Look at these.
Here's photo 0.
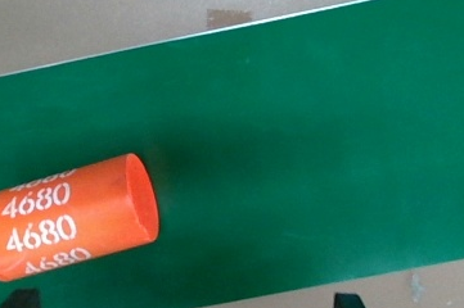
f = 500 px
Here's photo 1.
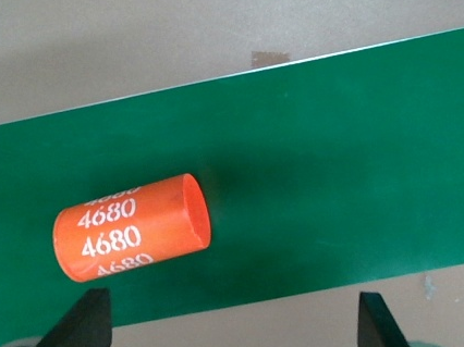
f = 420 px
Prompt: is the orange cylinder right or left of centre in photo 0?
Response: left

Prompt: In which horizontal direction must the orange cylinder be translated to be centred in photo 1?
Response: right

